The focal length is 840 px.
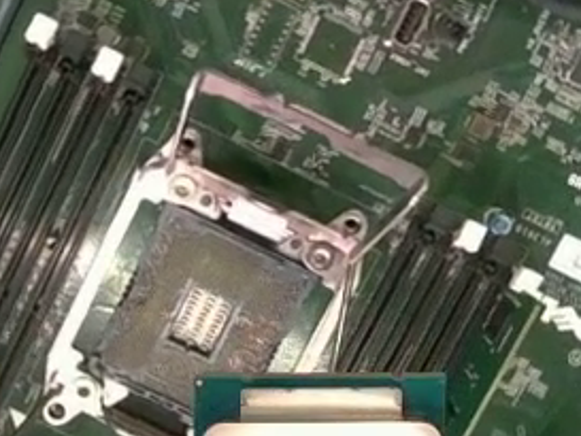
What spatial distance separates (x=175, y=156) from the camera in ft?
0.828

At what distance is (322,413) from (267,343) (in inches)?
4.61

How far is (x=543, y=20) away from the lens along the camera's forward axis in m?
0.252

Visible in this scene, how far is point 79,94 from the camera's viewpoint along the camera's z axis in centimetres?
25.2

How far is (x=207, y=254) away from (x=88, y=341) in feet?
0.155

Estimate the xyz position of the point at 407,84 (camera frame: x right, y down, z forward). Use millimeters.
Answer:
(36, -41, 255)

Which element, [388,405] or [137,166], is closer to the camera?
[388,405]

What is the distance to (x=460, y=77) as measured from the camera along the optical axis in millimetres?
255

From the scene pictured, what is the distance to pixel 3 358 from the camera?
10.44 inches

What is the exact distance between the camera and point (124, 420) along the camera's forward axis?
0.875ft

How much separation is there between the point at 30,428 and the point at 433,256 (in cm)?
13.8

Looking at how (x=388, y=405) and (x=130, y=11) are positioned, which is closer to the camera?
(x=388, y=405)

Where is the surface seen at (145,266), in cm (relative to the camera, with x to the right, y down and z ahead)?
(-4.4, 1.5, 25.8)

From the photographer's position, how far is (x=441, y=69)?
0.254 meters

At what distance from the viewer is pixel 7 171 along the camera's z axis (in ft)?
0.838

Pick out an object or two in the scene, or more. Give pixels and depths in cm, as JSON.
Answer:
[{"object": "socket", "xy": [211, 309], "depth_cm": 26.2}]

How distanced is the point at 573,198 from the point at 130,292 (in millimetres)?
140
